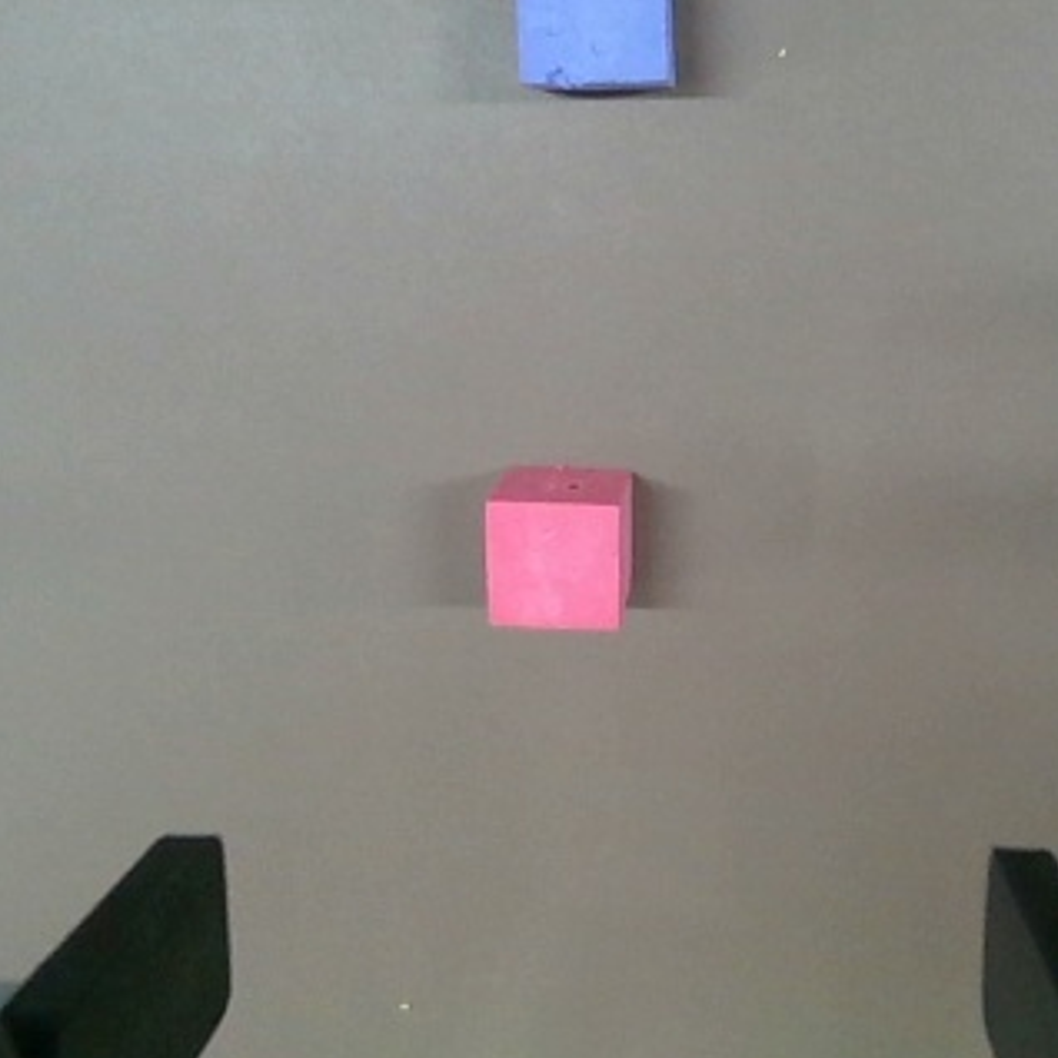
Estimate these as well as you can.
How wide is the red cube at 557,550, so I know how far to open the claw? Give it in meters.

Approximately 0.067 meters.

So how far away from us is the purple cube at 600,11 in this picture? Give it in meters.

0.521 meters.

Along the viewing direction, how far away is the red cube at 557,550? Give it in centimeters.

Approximately 57.1 centimeters.

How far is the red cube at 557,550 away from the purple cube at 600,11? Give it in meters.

Looks like 0.229 meters.

